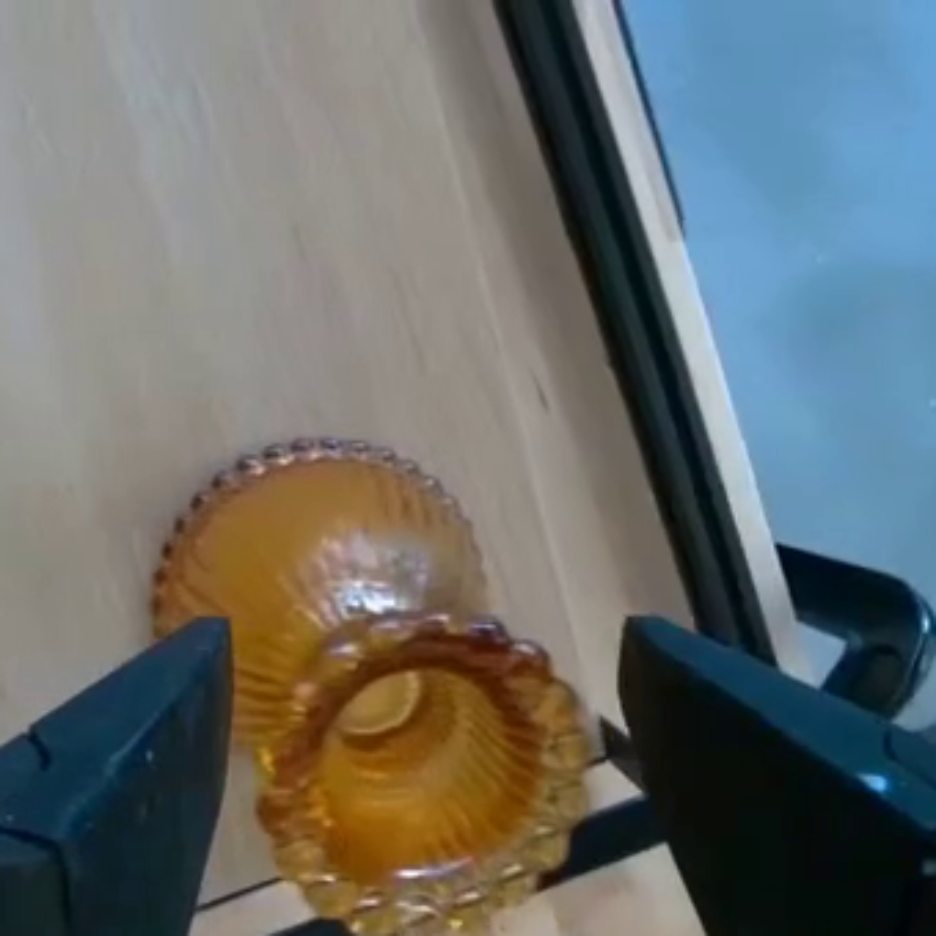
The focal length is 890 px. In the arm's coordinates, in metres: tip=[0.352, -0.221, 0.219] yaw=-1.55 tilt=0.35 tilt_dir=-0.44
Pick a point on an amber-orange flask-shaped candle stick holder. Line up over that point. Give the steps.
Amber-orange flask-shaped candle stick holder: pixel (320, 527)
Spot straight below the gripper: (378, 594)
Error right in the image ≈ -0.009 m
Error up in the image ≈ 0.011 m
Image right, in the arm's axes = (cos(yaw), sin(yaw)) = (cos(-1.55), sin(-1.55)) = (0.021, -1.000)
Image up, in the arm's axes = (-sin(yaw), cos(yaw)) = (1.000, 0.021)
Move = error right × image right + error up × image up = -0.009 × (0.021, -1.000) + 0.011 × (1.000, 0.021) = (0.011, 0.009) m
Goal = tip + move = (0.352, -0.221) + (0.011, 0.009) = (0.363, -0.212) m
Length of the move = √(0.011² + 0.009²) = 0.014 m
Lined up before the move (within 0.02 m)? 0.014 < 0.02, so yes
